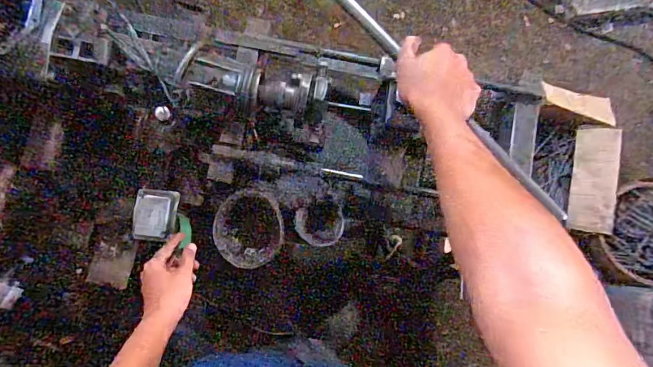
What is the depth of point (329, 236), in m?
0.681
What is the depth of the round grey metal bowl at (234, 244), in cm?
69.9
